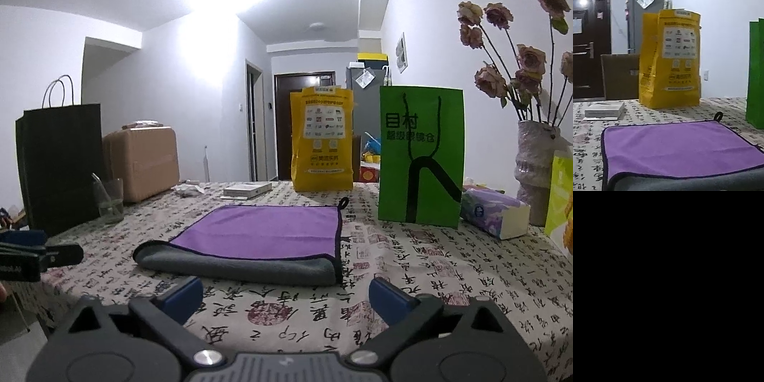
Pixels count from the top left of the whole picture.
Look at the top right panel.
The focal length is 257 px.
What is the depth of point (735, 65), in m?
1.632
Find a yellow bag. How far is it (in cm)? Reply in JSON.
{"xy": [671, 59], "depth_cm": 73.4}
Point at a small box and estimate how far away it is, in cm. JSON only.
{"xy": [604, 110], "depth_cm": 68.9}
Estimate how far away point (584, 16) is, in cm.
455.8
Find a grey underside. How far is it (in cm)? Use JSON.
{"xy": [680, 189], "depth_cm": 30.0}
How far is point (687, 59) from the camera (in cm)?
74.9
